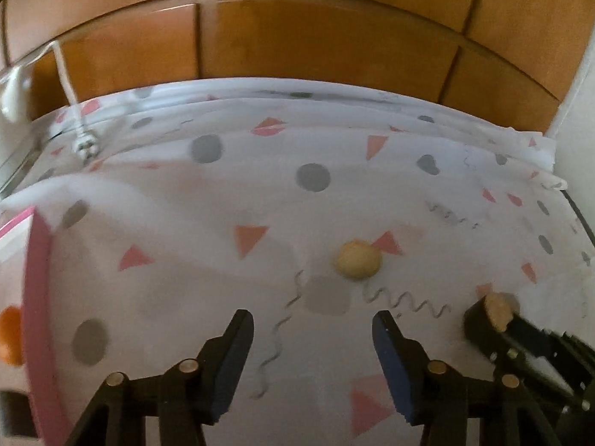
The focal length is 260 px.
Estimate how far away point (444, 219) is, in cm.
22.5
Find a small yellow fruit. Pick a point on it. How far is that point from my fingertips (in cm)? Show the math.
Where the fingertips would meet: pixel (312, 312), depth ≈ 13.1 cm
Small yellow fruit: pixel (358, 260), depth ≈ 16.3 cm
Forward = object depth - fingertip depth = 16.3 - 13.1 = 3.2 cm
Right of the fingertips ≈ 2.9 cm
Down from the fingertips ≈ -2.5 cm
Total distance = √(forward² + right² + down²) = √(3.2² + 2.9² + (-2.5)²) = 5.0 cm
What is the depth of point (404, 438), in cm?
11.0
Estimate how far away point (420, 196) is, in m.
0.237
